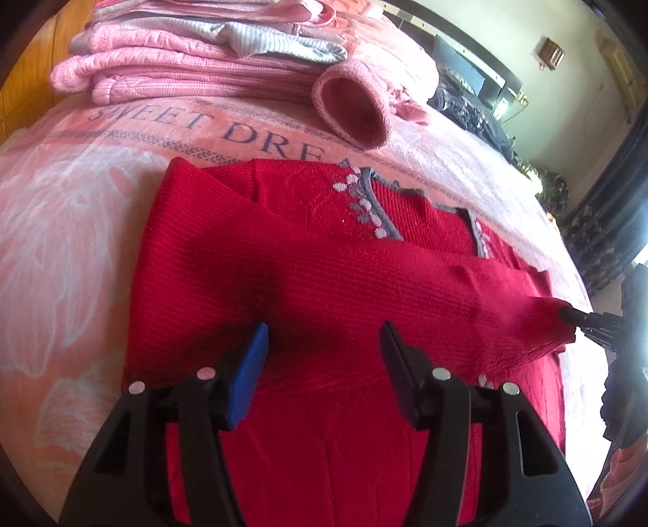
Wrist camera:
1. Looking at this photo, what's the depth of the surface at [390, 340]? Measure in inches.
~4.0 in
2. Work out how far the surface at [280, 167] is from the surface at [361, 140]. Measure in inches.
~5.4 in
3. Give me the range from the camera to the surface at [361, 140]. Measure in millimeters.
~283 mm
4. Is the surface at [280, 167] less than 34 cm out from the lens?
yes
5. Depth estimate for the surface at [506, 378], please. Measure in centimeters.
~16.1 cm
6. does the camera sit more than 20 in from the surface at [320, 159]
no
